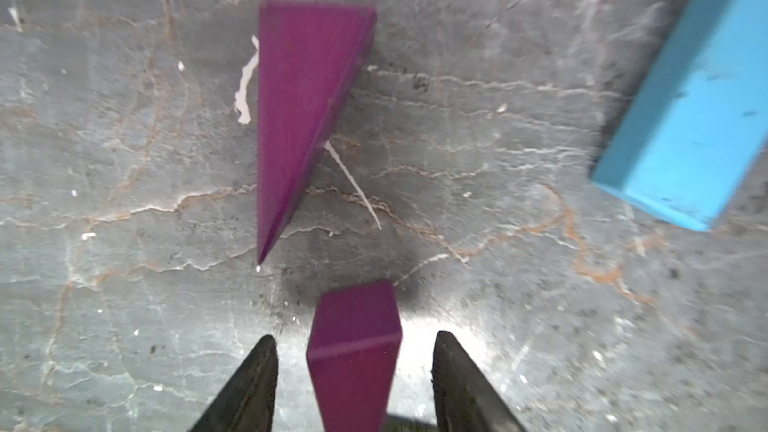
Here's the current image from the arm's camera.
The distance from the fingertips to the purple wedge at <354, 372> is 0.7 inches.
